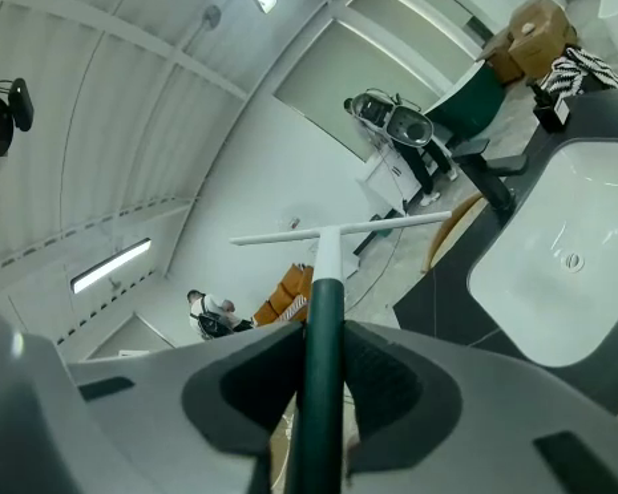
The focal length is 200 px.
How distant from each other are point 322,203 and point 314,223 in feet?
1.033

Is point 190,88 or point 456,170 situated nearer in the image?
point 190,88

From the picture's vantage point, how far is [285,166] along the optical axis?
8.522 ft

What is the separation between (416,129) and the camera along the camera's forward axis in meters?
1.463

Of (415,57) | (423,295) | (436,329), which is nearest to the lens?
(436,329)

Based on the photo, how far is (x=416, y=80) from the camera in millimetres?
1942

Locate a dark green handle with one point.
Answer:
(323, 380)

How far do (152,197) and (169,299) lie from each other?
2.254 meters

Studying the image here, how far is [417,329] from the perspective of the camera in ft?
1.292

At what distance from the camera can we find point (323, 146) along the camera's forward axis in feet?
7.959

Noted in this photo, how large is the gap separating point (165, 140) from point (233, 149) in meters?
1.015

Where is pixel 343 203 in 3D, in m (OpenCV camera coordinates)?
(0.476, -0.595, 2.685)

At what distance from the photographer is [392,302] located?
163.0 cm

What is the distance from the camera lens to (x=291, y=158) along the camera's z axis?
8.346 feet

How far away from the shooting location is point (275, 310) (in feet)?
11.066

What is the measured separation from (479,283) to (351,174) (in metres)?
2.444

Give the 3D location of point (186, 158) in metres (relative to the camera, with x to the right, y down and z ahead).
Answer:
(-1.633, -1.124, 2.276)

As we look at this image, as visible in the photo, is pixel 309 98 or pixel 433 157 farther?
pixel 309 98

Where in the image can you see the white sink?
(570, 252)
